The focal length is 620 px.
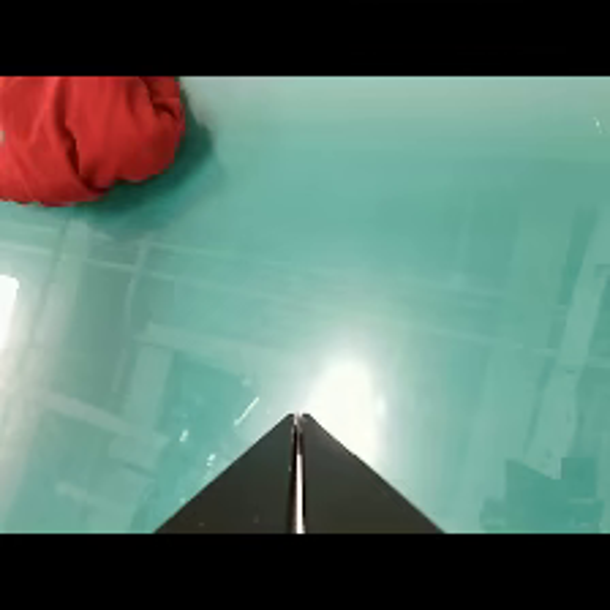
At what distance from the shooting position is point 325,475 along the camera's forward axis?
132 millimetres

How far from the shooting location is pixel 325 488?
127mm

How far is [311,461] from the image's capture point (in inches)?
5.46

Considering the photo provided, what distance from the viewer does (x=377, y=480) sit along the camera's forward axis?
127mm
